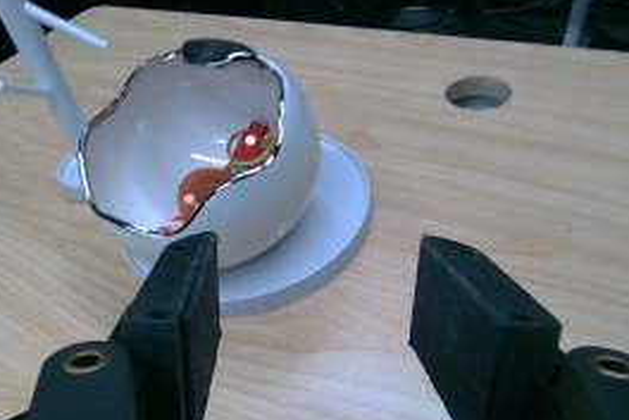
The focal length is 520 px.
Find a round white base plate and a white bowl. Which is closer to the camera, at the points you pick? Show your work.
Round white base plate: at (282, 275), depth ≈ 29.7 cm
White bowl: at (210, 89), depth ≈ 33.2 cm
Comparison: 29.7 < 33.2
Closer to the camera: round white base plate
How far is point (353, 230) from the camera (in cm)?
31.1
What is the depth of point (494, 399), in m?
0.076
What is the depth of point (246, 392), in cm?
26.7
